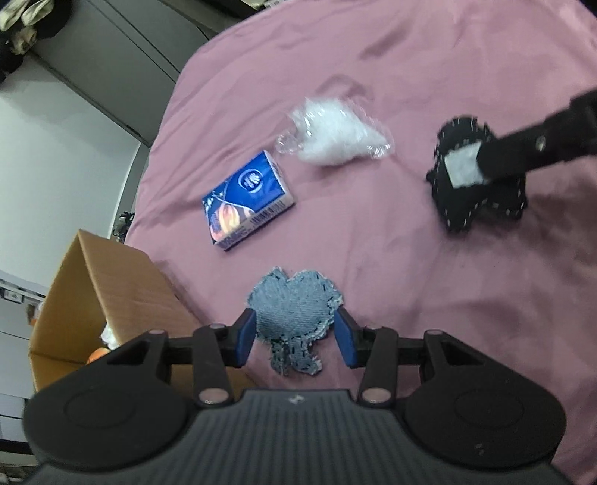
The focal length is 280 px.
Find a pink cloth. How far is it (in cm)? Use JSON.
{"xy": [410, 261], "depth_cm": 15.4}
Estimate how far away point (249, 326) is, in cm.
12.6
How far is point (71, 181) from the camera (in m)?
0.934
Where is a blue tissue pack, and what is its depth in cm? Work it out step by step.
Pixel: (246, 202)
Edge pixels: (208, 227), (281, 176)
Apparent size = sqrt((281 - 208)**2 + (227 - 176)**2) = 89 px
True size ~ 7.2 cm
Distance = focal length * true size / apparent size = 280 * 7.2 / 89 = 22.7 cm
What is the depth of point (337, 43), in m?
0.252
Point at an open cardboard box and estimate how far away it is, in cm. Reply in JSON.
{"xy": [112, 299], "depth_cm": 13.4}
